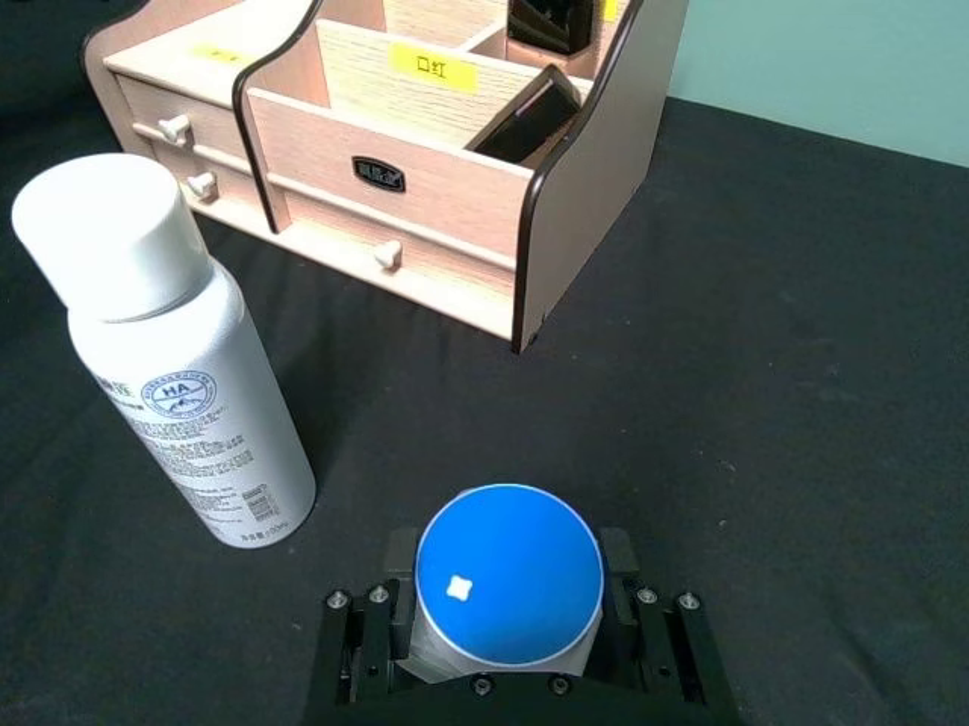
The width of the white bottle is 41 millimetres.
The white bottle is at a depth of 149 millimetres.
